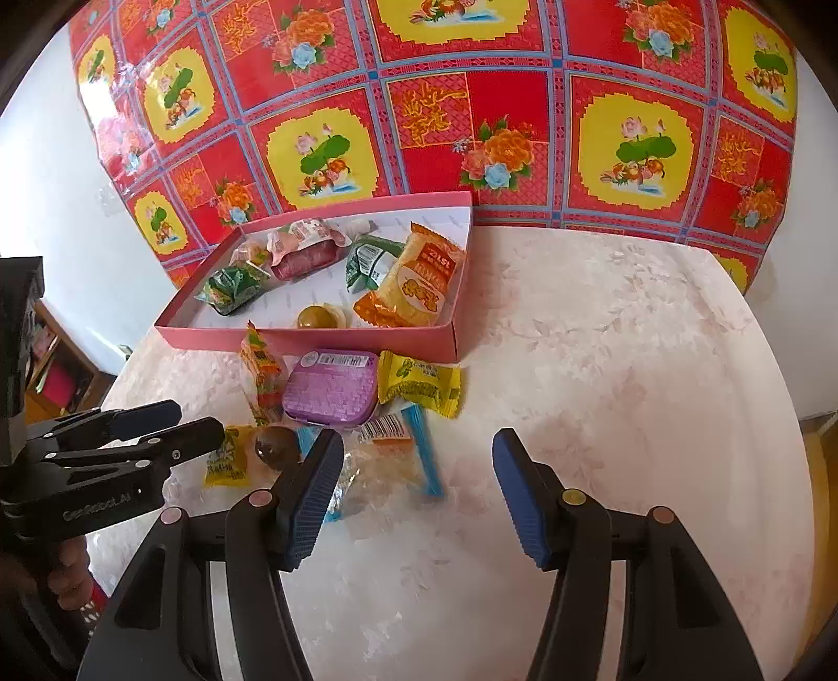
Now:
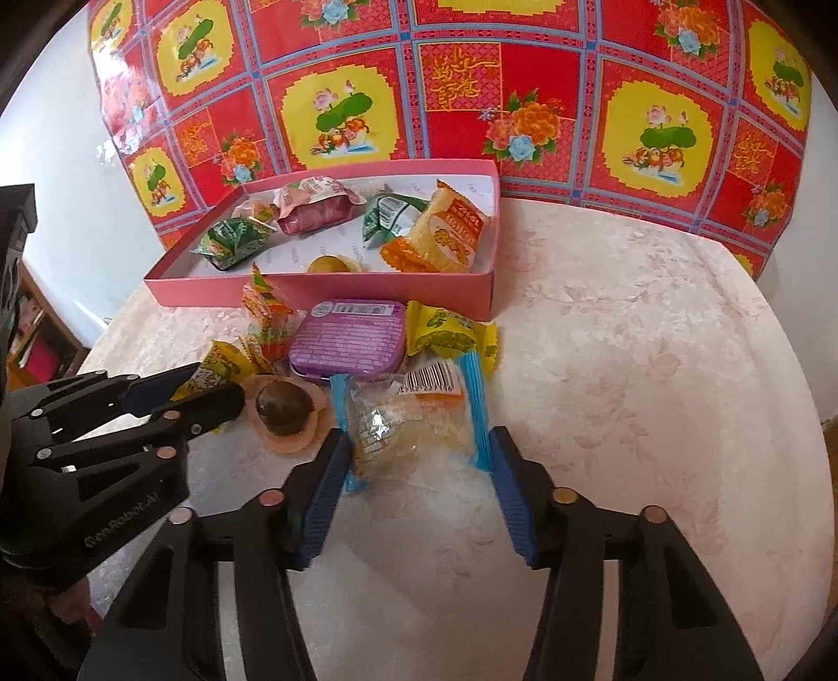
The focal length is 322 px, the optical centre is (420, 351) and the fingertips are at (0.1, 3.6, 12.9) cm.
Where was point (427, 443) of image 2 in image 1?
[389, 478]
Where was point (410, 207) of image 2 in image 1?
[386, 253]
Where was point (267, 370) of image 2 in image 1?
[262, 416]
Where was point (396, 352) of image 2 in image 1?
[368, 401]
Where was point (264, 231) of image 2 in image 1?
[259, 278]
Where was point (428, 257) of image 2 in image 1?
[396, 310]
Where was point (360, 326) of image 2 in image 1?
[339, 377]
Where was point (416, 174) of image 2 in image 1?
[397, 209]
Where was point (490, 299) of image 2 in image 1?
[454, 345]
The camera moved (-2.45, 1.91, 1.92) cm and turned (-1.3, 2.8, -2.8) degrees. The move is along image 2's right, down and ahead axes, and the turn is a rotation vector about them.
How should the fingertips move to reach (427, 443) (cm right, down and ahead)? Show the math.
Same point in image 1: (389, 478)
Lens distortion: small
Without the rotation = (389, 478) rotated by (1.3, -2.8, 2.8) degrees = (367, 468)
Shift in x = 367 - 427 = -60 px
Pixels from centre = 367 - 420 = -53 px
Depth = (focal length * move right - pixels from centre * move ahead) / shift = (322 * (-2.45) - (-53) * 1.92) / (-60) = (-788.9 - (-101.76)) / (-60) = -687.14 / (-60) = 11.5 cm
Right of the camera ≈ 0.3 cm
Down from the camera ≈ 3.4 cm
From the fingertips = (right, down, depth) - fingertips = (0.3, 3.4, 11.5) - (0.1, 3.6, 12.9) = (0.2, -0.2, -1.4) cm
Is that point where the fingertips would close? yes
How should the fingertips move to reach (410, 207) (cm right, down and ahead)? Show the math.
Same point in image 1: (386, 253)
Lens distortion: small
Without the rotation = (386, 253) rotated by (1.3, -2.8, 2.8) degrees = (375, 242)
Shift in x = 375 - 410 = -35 px
Pixels from centre = 375 - 420 = -45 px
Depth = (focal length * move right - pixels from centre * move ahead) / shift = (322 * (-2.45) - (-45) * 1.92) / (-35) = (-788.9 - (-86.4)) / (-35) = -702.5 / (-35) = 20.1 cm
Right of the camera ≈ -0.7 cm
Down from the camera ≈ -9.7 cm
From the fingertips = (right, down, depth) - fingertips = (-0.7, -9.7, 20.1) - (0.1, 3.6, 12.9) = (-0.8, -13.3, 7.2) cm
Is that point where the fingertips would close? no
